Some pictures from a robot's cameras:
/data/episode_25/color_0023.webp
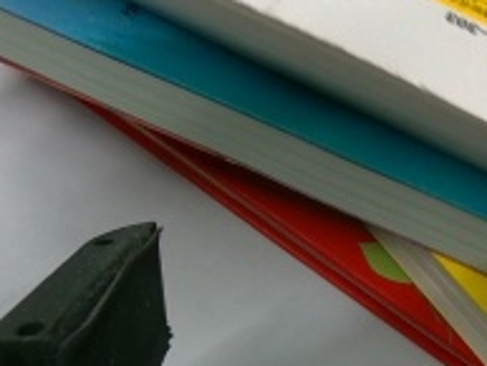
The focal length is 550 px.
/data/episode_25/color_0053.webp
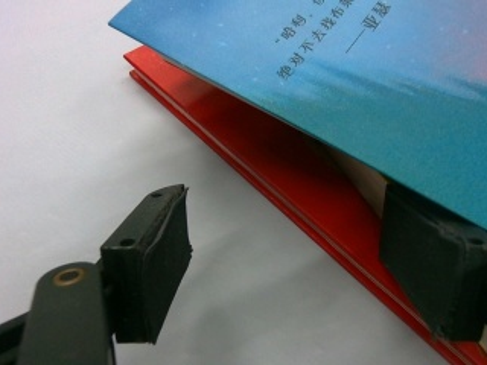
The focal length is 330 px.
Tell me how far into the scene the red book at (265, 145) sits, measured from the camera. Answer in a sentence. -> It's about 5.1 inches away.
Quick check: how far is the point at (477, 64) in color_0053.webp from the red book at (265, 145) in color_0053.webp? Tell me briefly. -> roughly 2.9 inches
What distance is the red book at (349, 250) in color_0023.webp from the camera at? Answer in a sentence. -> Its depth is about 5.1 inches.
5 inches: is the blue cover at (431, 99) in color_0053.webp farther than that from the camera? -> No
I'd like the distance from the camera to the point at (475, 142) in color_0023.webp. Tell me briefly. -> Approximately 3.6 inches.
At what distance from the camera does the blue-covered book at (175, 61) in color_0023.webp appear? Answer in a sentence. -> Its depth is about 4.6 inches.
